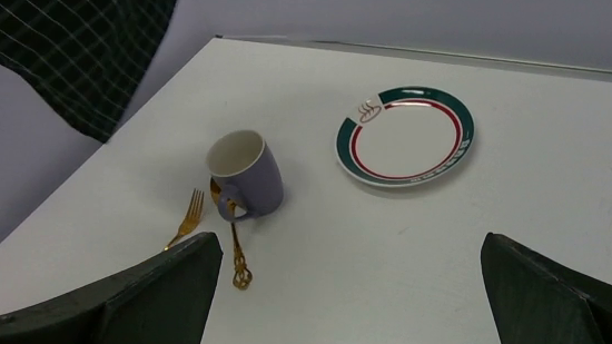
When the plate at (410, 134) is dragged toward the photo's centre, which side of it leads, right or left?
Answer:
Left
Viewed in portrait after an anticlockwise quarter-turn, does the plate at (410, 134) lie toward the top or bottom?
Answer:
Top
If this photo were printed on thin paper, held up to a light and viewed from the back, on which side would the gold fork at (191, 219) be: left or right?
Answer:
Right
